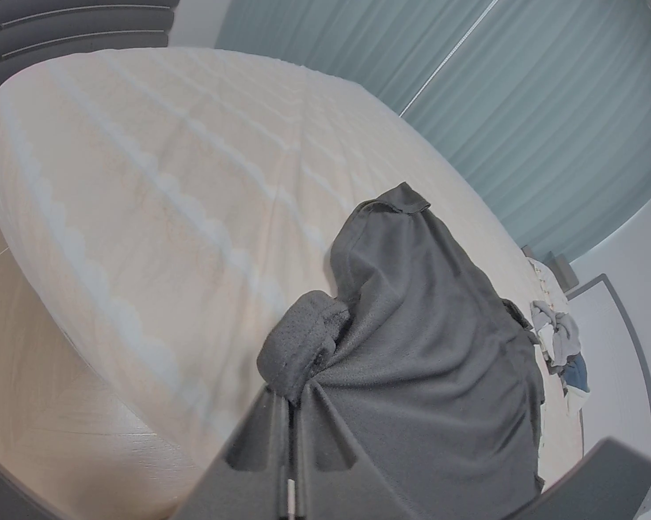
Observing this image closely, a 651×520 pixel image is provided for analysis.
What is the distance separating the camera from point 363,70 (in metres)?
1.232

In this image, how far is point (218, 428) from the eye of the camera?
0.090 metres

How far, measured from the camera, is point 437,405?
6.69 inches

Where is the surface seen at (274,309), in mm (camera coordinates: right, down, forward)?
(-31, 31, 137)

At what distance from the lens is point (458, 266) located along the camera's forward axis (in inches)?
12.16

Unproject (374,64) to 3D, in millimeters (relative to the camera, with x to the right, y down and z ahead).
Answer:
(357, -1232, 1185)

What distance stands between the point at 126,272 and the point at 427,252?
0.306m

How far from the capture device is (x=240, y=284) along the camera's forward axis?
133mm

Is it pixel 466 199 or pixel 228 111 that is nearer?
pixel 228 111

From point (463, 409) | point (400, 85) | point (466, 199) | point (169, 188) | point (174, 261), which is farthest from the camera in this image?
point (400, 85)

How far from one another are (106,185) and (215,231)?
0.085 m

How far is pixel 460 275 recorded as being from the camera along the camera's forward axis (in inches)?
11.98

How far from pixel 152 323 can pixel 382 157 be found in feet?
1.439

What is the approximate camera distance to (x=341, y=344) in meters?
0.136

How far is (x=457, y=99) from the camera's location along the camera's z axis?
3.738ft

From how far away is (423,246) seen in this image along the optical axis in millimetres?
291

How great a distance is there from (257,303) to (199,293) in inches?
1.37

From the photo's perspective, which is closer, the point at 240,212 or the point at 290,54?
the point at 240,212

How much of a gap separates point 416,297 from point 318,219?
0.123 metres

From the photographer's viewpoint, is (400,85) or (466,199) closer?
(466,199)

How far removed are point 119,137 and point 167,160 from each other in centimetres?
5.2

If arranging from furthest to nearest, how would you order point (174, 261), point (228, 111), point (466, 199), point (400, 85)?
point (400, 85) > point (466, 199) > point (228, 111) > point (174, 261)

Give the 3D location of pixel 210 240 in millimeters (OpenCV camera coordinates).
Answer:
(-74, -13, 135)
